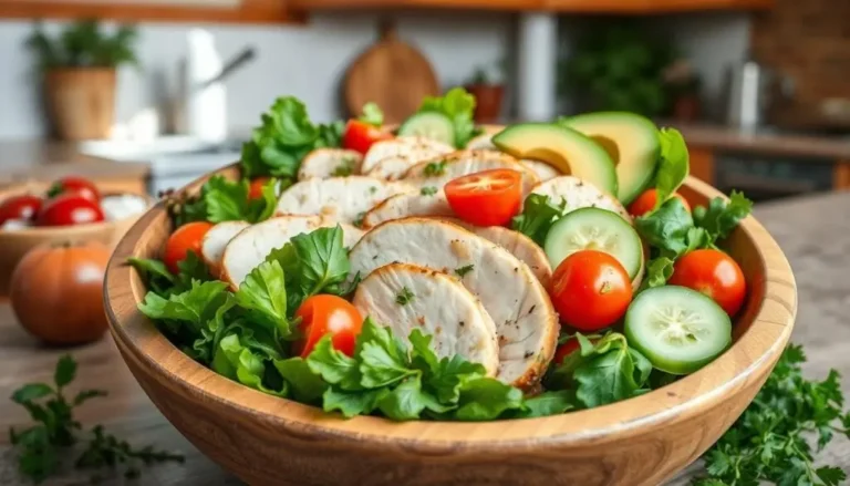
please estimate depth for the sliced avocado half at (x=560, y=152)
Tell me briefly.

The sliced avocado half at (x=560, y=152) is at a depth of 27.3 in.

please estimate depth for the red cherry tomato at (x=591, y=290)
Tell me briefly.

The red cherry tomato at (x=591, y=290) is at a depth of 22.2 in.

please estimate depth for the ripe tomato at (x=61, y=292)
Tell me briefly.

The ripe tomato at (x=61, y=292) is at a depth of 30.4 in.

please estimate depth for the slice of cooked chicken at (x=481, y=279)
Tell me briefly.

The slice of cooked chicken at (x=481, y=279) is at a depth of 22.5 in.

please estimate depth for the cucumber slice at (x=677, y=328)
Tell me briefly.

The cucumber slice at (x=677, y=328) is at a depth of 22.1 in.

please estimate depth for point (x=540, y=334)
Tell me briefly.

Point (x=540, y=334) is at a depth of 21.6 in.

